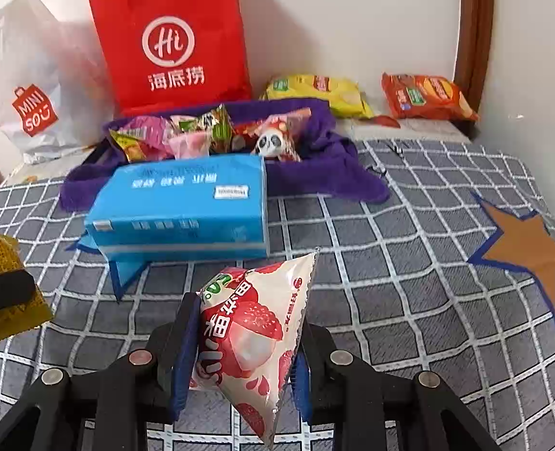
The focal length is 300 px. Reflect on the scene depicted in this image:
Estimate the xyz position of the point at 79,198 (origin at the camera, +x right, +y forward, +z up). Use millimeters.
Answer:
(-237, 299, 34)

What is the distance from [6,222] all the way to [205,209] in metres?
0.350

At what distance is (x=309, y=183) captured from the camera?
1.008 ft

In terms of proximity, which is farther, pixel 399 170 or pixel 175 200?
pixel 399 170

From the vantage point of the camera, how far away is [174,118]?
0.397 metres

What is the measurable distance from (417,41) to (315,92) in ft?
0.903

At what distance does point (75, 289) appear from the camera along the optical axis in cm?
22.5

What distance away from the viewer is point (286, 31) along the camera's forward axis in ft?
1.523

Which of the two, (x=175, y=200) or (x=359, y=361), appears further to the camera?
(x=175, y=200)

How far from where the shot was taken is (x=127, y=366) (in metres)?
0.069

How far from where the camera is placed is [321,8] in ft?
1.423

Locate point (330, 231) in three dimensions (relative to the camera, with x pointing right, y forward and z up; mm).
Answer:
(49, 274, -6)

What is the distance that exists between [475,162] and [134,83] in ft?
1.807

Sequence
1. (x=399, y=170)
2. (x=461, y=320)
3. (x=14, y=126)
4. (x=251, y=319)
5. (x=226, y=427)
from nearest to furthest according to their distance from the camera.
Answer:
(x=251, y=319)
(x=226, y=427)
(x=461, y=320)
(x=399, y=170)
(x=14, y=126)

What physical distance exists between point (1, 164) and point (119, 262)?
754 mm

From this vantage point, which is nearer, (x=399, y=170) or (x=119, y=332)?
(x=119, y=332)

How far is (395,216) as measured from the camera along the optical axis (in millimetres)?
280

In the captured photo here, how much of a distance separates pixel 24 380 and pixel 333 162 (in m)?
0.351

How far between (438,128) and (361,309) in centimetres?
41.0

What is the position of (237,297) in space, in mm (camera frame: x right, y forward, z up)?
(-15, 109, -27)

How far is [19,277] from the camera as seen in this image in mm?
112

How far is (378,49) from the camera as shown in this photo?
0.493 metres

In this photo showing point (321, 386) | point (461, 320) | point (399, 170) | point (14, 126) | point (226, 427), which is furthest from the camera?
point (14, 126)
